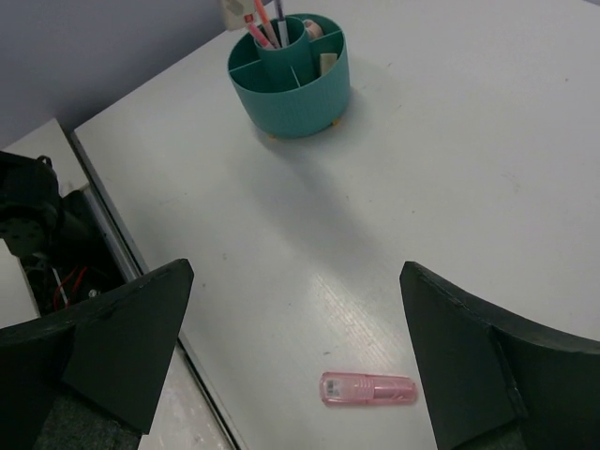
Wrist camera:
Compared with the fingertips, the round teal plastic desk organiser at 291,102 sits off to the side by 1.6 centimeters to the left.
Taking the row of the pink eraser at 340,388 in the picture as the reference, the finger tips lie above it.
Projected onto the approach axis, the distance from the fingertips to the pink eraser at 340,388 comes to 1.9 centimeters.
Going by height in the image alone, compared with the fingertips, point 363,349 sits lower.
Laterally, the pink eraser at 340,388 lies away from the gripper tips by 3.5 centimeters to the right.
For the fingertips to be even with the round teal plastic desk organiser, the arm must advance 29.7 centimeters.
